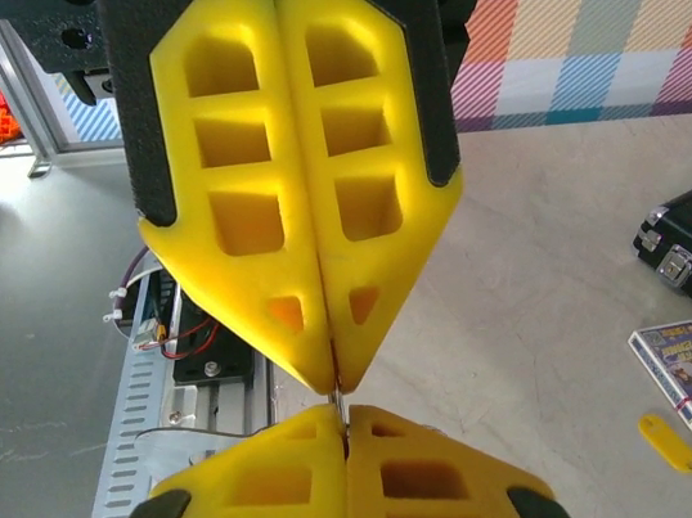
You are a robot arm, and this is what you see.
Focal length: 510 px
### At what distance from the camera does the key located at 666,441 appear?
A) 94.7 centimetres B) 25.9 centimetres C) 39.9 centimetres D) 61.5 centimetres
C

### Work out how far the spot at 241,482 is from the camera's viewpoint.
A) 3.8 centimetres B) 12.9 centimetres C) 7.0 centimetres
C

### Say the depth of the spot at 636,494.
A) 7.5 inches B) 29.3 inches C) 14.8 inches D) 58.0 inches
C

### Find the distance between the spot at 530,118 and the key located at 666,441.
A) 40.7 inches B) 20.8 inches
B

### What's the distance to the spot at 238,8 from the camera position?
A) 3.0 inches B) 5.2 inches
A

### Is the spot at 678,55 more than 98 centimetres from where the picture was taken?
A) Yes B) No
B

